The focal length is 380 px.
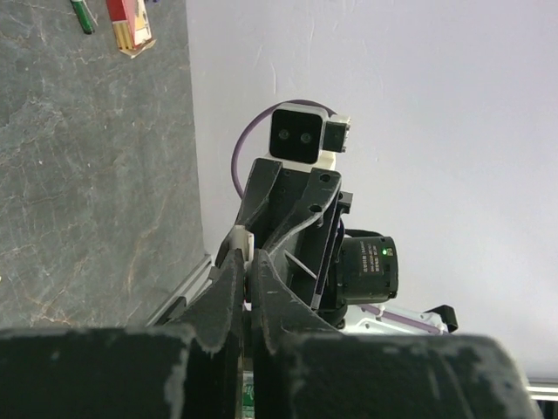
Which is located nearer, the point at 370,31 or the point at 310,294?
the point at 310,294

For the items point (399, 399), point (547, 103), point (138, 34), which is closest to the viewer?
point (399, 399)

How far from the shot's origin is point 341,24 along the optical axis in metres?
0.739

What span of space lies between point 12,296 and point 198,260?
48.1cm

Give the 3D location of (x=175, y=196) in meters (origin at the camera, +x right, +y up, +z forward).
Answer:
(-0.176, 0.021, 0.629)

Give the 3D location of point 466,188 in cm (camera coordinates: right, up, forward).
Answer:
(37.2, 4.3, 77.7)

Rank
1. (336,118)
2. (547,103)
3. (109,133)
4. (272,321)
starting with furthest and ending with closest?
(547,103) → (109,133) → (336,118) → (272,321)

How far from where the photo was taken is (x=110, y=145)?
42.2 centimetres

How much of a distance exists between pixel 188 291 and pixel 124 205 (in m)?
0.283

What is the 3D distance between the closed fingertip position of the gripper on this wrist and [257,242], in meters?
0.086

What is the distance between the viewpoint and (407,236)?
2.631ft

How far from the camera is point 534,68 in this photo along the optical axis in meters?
0.725

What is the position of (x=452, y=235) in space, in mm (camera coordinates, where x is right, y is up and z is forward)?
(353, -53, 797)

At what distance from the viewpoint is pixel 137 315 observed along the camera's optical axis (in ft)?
1.567

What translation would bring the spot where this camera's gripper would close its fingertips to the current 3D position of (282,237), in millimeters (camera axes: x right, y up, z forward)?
(14, 4, 59)

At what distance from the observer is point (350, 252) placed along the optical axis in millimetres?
330

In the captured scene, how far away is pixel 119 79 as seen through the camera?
449mm

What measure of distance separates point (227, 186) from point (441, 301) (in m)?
0.517

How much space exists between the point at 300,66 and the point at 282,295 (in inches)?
28.67

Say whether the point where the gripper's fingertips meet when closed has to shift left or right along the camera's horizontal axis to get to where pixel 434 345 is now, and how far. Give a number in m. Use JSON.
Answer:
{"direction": "right", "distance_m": 0.027}

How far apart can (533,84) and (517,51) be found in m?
0.068

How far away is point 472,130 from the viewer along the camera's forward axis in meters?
0.755

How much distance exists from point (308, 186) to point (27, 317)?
0.244 m

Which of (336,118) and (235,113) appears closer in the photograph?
(336,118)

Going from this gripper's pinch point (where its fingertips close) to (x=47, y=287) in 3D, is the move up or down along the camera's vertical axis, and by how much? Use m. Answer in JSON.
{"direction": "down", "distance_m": 0.049}

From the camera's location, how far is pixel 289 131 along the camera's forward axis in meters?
0.304

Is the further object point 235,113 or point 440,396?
point 235,113
